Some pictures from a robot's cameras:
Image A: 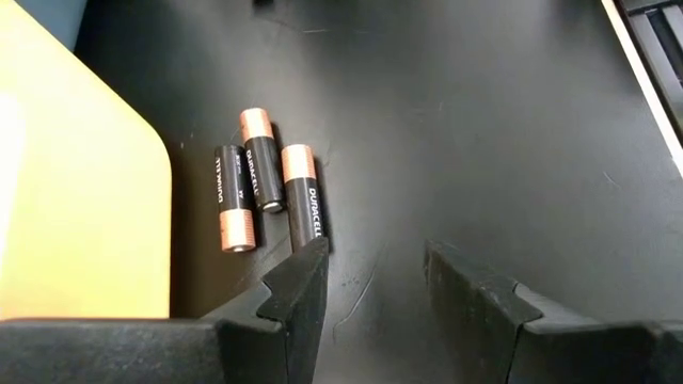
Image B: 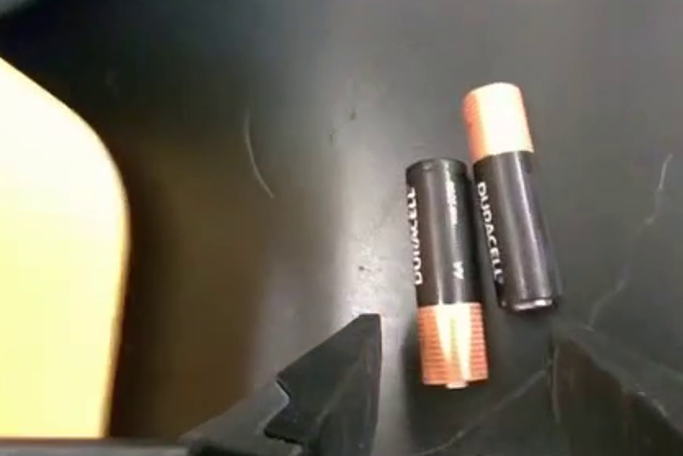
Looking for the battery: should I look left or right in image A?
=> left
